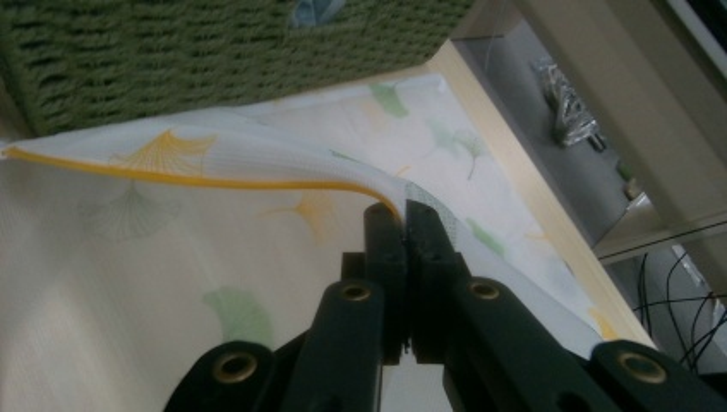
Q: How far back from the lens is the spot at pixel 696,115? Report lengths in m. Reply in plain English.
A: In camera coordinates, the spot at pixel 696,115 has a depth of 1.193 m.
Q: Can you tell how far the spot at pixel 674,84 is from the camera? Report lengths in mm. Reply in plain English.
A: The depth of the spot at pixel 674,84 is 1211 mm.
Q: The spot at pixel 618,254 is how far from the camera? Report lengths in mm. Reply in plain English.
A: Looking through the camera, the spot at pixel 618,254 is about 1474 mm away.
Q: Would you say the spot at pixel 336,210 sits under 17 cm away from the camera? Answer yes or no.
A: no
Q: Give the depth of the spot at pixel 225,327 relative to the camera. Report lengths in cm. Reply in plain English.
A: The spot at pixel 225,327 sits 22.8 cm from the camera.
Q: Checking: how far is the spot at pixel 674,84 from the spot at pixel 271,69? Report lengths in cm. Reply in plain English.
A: The straight-line distance between the spot at pixel 674,84 and the spot at pixel 271,69 is 146.4 cm.
